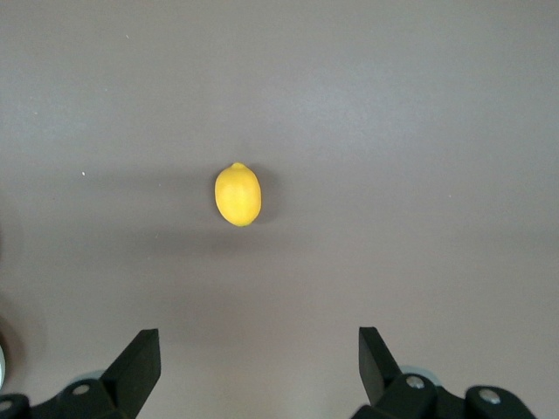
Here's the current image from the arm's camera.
The displacement from the fingertips to the lemon in the end-effector frame is 2 in left, 2 in up and 12 in forward.
